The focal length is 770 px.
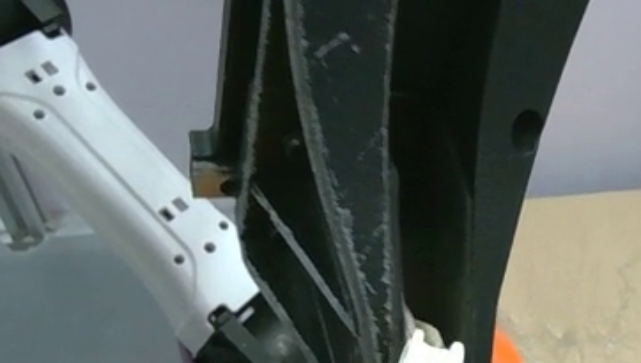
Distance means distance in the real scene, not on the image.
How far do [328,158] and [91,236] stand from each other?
642 millimetres

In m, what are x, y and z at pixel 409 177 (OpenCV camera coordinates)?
(0.021, -0.001, 0.177)

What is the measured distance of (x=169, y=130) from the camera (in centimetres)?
75.2

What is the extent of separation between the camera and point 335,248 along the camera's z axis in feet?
0.520

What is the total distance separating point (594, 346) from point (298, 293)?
0.447 metres

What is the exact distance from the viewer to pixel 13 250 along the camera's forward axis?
754mm

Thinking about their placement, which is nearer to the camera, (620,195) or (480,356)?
(480,356)

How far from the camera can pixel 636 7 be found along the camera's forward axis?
25.34 inches

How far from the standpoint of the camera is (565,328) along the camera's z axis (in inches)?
23.11

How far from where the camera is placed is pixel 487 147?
16.0 cm

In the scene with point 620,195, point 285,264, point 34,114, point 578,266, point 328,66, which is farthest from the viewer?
point 620,195

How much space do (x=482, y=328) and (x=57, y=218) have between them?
67.6cm

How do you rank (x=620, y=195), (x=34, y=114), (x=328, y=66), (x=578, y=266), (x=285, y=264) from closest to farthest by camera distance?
(x=328, y=66)
(x=285, y=264)
(x=34, y=114)
(x=578, y=266)
(x=620, y=195)

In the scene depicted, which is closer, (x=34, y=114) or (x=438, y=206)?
(x=438, y=206)

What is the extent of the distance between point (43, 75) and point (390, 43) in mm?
350

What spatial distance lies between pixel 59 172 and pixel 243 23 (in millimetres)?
299

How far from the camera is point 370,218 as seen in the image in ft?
0.505

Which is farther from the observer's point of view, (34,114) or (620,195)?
(620,195)

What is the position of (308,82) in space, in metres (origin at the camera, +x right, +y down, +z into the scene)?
(-0.002, -0.018, 0.150)

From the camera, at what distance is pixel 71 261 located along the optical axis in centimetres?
73.0

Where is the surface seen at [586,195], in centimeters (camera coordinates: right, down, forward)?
(25.7, 1.2, 71.7)

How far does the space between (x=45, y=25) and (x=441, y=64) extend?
1.187 feet

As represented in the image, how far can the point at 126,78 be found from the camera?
72.1 centimetres
